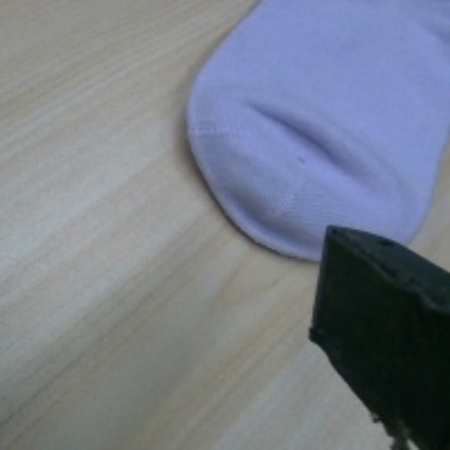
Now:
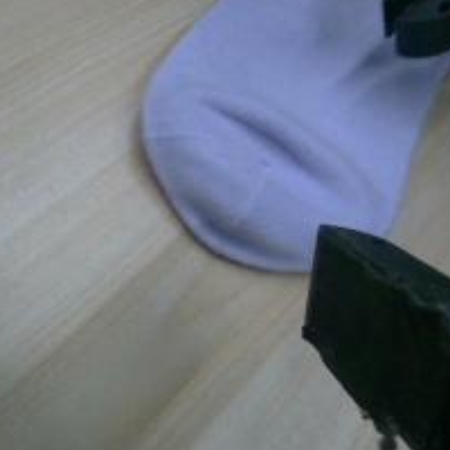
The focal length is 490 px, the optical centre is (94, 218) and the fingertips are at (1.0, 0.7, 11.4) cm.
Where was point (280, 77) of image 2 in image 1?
[314, 81]
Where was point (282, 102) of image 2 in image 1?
[317, 104]
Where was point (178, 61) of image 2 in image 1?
[219, 65]
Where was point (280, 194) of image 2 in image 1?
[318, 188]
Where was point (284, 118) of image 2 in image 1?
[320, 118]
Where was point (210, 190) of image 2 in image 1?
[252, 184]
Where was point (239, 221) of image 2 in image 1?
[281, 212]
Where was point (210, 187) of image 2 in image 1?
[253, 181]
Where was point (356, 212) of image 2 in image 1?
[390, 207]
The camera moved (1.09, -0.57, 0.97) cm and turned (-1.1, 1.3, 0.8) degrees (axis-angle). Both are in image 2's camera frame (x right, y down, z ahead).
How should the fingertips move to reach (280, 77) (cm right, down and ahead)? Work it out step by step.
Same point in image 1: (314, 81)
Lens distortion: small
Corrected for the turn = (314, 81) rotated by (1.1, -1.3, -0.8) degrees = (300, 69)
Disparity in x = 300 − 280 = 20 px
Pixels from centre = 300 − 94 = 206 px
Depth = (focal length × move right − pixels from centre × move ahead) ÷ disparity = (490 × 1.09 − 206 × 0.97) ÷ 20 = (534.1 − 199.82) ÷ 20 = 334.28 ÷ 20 = 16.7 cm
Right of the camera = (x − centre x) × depth ÷ focal length = (280 − 94) × 16.7 ÷ 490 = 6.3 cm
Down from the camera = (y − centre y) × depth ÷ focal length = (77 − 218) × 16.7 ÷ 490 = -4.8 cm
Offset = (right, down, depth) − fingertips = (6.3, -4.8, 16.7) − (1.0, 0.7, 11.4) = (5.3, -5.5, 5.3) cm
Would the fingertips close on that exact spot? no
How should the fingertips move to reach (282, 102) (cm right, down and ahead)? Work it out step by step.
Same point in image 1: (317, 104)
Lens distortion: small
Corrected for the turn = (317, 104) rotated by (1.1, -1.3, -0.8) degrees = (303, 92)
Disparity in x = 303 − 282 = 21 px
Pixels from centre = 303 − 94 = 209 px
Depth = (focal length × move right − pixels from centre × move ahead) ÷ disparity = (490 × 1.09 − 209 × 0.97) ÷ 21 = (534.1 − 202.73) ÷ 21 = 331.37 ÷ 21 = 15.8 cm
Right of the camera = (x − centre x) × depth ÷ focal length = (282 − 94) × 15.8 ÷ 490 = 6.1 cm
Down from the camera = (y − centre y) × depth ÷ focal length = (102 − 218) × 15.8 ÷ 490 = -3.7 cm
Offset = (right, down, depth) − fingertips = (6.1, -3.7, 15.8) − (1.0, 0.7, 11.4) = (5.1, -4.4, 4.4) cm
Would the fingertips close on that exact spot? no
